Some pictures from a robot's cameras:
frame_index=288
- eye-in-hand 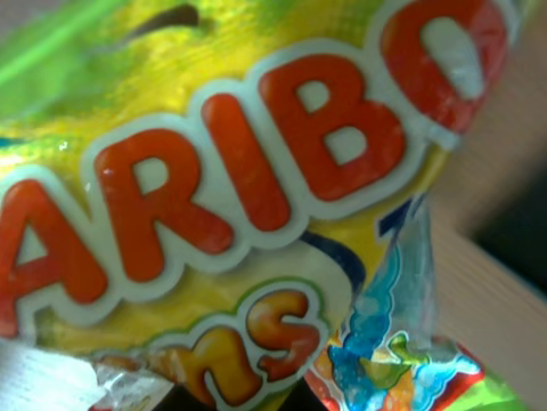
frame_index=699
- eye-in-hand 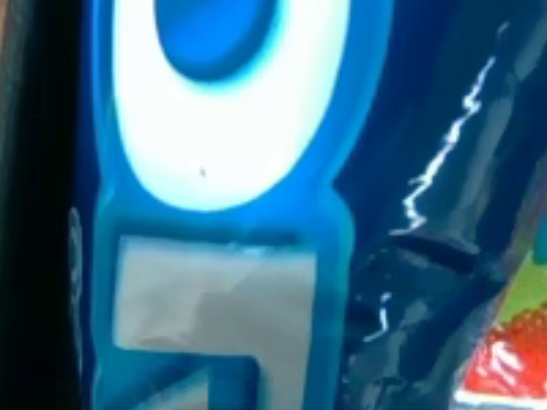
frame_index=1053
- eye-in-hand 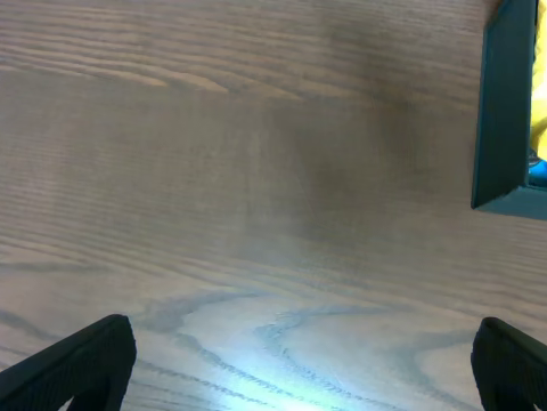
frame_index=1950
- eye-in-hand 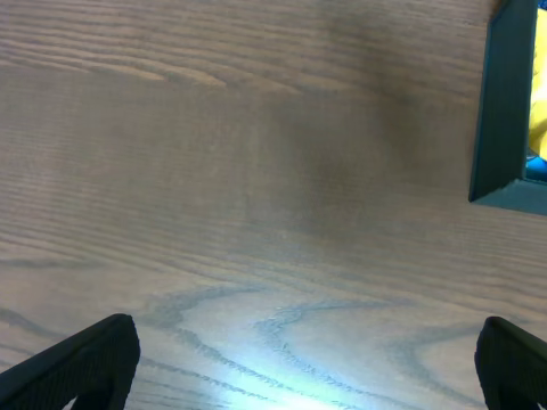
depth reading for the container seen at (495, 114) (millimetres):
284
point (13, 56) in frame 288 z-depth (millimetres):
146
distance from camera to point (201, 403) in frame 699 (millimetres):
70
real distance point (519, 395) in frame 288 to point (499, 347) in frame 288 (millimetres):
56
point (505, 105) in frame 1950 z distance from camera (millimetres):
269
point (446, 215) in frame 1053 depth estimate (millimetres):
312
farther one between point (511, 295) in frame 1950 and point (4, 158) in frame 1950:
point (4, 158) in frame 1950
